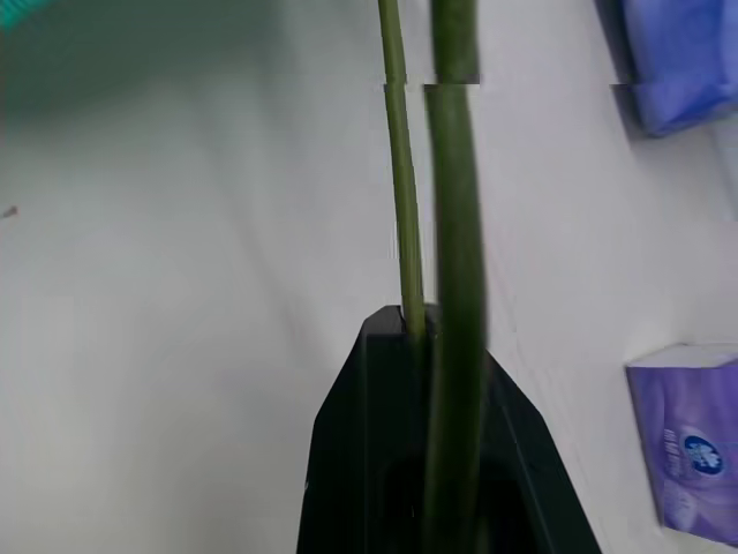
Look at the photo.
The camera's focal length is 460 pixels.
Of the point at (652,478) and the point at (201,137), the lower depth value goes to the point at (201,137).
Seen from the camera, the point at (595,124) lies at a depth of 36.3 cm.
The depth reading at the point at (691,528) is 31.4 cm.
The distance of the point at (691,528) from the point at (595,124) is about 30.7 cm.
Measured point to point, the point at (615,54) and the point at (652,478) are 34.8 cm apart.
